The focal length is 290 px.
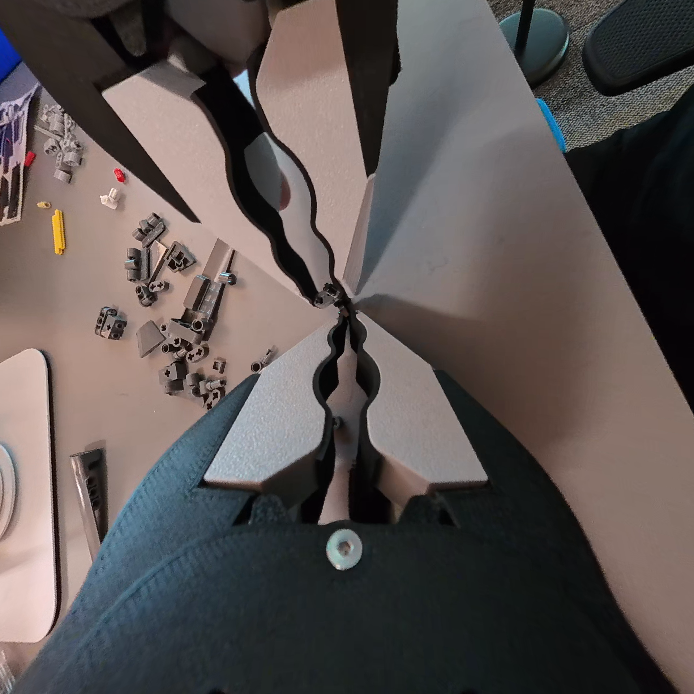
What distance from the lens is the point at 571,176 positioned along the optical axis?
12.7 centimetres

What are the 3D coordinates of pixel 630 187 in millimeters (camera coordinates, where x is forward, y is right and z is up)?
(190, 184, 104)

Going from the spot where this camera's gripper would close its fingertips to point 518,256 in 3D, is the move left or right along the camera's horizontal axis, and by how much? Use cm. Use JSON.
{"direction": "right", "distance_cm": 7.7}

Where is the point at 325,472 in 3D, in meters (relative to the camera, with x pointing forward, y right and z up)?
(0.075, -0.006, -0.032)

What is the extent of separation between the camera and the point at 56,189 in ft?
0.91

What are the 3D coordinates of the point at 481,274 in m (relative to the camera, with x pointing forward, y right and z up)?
(0.136, 0.063, 0.034)

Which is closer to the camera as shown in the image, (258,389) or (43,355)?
(258,389)

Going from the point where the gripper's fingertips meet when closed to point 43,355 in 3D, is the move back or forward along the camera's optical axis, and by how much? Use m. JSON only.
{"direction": "forward", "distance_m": 0.101}

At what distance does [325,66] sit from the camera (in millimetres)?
73

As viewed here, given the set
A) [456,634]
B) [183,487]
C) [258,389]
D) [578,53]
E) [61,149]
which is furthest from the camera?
[578,53]

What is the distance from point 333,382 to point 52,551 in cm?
28.0

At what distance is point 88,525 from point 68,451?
64 mm

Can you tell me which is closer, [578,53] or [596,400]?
[596,400]

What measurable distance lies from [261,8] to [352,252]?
0.07 metres

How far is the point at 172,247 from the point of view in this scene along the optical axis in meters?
0.21

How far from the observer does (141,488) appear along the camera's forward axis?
62mm

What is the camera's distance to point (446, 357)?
138mm

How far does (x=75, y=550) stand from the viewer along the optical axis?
21.5 cm

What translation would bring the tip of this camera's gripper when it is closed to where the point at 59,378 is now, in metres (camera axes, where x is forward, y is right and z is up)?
(0.093, -0.242, -0.042)

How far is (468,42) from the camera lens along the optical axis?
0.491 feet

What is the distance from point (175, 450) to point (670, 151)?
28.2 centimetres

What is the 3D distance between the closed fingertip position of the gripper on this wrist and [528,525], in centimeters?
11.3

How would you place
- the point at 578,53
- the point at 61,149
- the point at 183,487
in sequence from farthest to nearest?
the point at 578,53
the point at 61,149
the point at 183,487

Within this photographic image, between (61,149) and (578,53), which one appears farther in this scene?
(578,53)

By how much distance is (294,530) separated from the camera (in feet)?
0.17

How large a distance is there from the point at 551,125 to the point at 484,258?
64.5cm

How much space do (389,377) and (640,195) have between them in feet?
0.67
